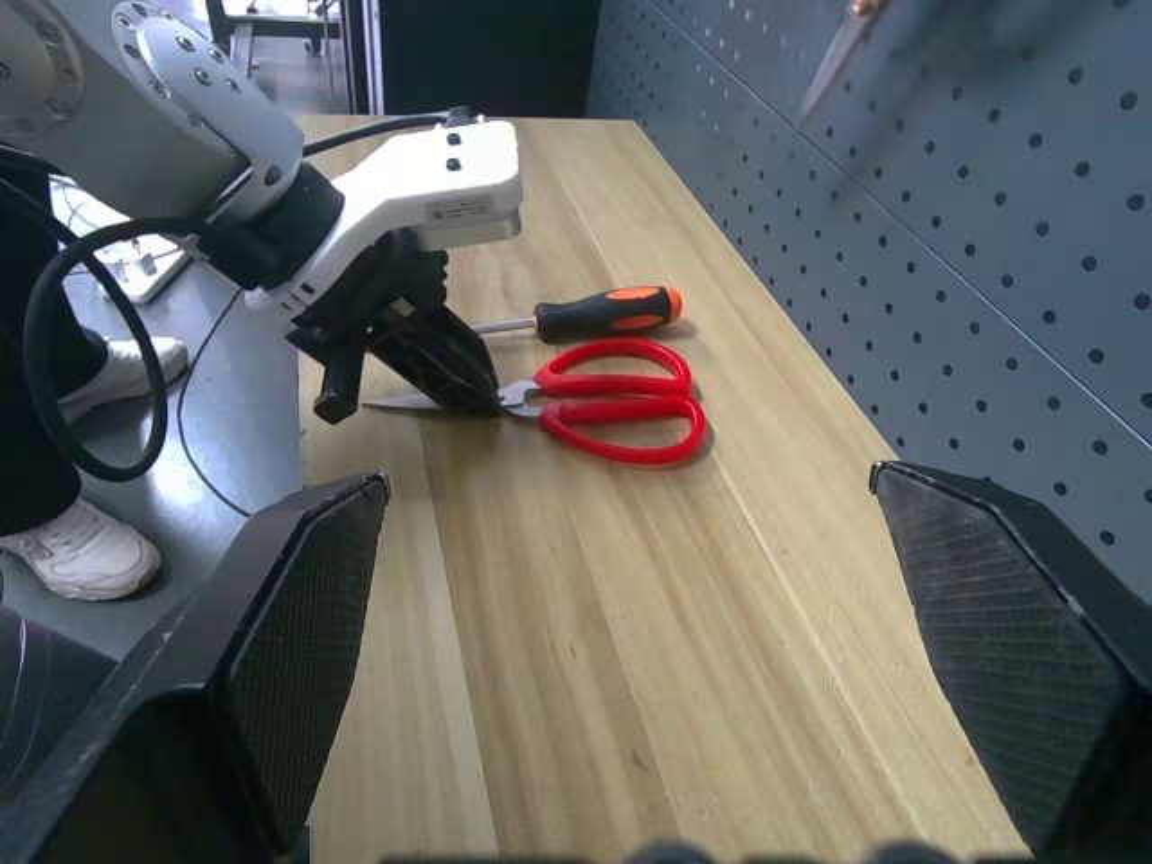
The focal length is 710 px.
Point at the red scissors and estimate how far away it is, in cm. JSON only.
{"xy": [654, 396], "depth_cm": 37.0}
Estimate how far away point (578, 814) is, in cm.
22.2
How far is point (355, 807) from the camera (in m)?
0.217
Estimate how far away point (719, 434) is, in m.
0.355
